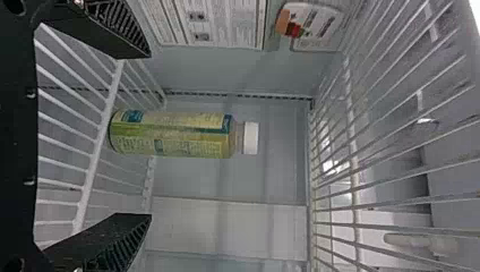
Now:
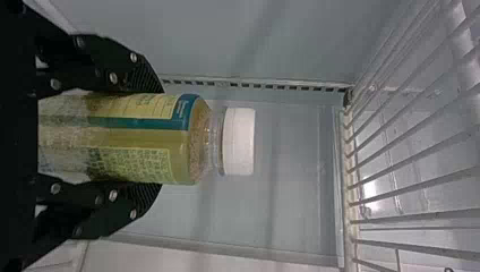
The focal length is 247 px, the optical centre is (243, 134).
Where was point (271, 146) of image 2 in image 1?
[264, 135]
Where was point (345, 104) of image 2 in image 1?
[311, 108]
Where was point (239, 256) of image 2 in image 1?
[246, 203]
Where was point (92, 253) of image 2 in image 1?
[154, 202]
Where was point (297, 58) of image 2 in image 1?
[279, 81]
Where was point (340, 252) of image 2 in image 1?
[307, 198]
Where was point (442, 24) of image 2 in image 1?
[343, 78]
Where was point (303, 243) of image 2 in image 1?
[285, 194]
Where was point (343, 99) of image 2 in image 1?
[309, 105]
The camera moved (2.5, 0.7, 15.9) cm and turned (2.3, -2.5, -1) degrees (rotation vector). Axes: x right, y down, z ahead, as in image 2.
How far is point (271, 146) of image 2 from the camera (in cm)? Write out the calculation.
In image 1: (264, 135)
Lens distortion: small
With the camera's turn undone = (264, 135) rotated by (-2.3, 2.5, 1) degrees = (275, 145)
Parallax in x = 275 - 271 = 4 px, too small to triangulate
Estimated depth ≈ 30.4 cm
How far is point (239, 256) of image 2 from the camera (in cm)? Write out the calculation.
In image 1: (246, 203)
Lens distortion: small
With the camera's turn undone = (246, 203) rotated by (-2.3, 2.5, 1) degrees = (256, 214)
Parallax in y = 214 - 256 = -42 px
Pixels from centre = 214 - 134 = 80 px
Depth = (focal length * move down - pixels from centre * move ahead) / parallax = (247 * 0.7 - 80 * 15.9) / (-42) = (172.9 - 1272) / (-42) = -1099.1 / (-42) = 26.2 cm
